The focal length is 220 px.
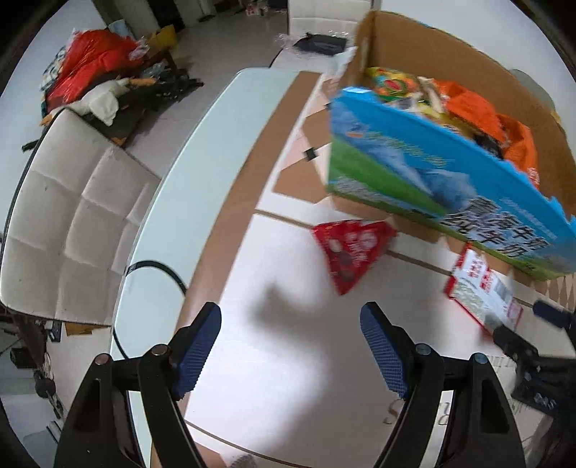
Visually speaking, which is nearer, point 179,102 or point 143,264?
point 143,264

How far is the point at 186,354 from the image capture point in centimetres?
6.7

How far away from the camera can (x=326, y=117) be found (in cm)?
22.3

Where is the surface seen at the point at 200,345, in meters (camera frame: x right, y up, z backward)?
(-0.037, -0.042, -0.080)

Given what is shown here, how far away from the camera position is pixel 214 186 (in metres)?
0.215

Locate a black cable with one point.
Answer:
(160, 265)

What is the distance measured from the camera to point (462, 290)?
0.538ft

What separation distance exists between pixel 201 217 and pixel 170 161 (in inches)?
48.08

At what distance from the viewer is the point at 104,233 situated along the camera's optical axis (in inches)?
14.03

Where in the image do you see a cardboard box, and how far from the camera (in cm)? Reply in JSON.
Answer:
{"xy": [425, 169], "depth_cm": 11.1}

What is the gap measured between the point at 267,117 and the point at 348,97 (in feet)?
0.576

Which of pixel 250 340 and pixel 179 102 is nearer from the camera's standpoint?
pixel 250 340

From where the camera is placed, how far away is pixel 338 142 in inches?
4.81

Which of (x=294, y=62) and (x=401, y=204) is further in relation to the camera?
(x=294, y=62)

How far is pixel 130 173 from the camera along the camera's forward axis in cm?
37.9

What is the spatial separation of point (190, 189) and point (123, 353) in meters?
0.208

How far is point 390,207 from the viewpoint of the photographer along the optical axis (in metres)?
0.177

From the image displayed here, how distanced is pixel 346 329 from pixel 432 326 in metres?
0.083

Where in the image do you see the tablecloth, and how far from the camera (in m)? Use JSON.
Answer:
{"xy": [274, 389], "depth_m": 0.159}

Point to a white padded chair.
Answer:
[72,216]

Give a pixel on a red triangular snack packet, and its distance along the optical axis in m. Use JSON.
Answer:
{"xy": [347, 248], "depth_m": 0.170}

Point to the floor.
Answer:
(225, 51)

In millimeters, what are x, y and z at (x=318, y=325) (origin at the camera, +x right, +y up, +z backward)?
(24, -66, -171)
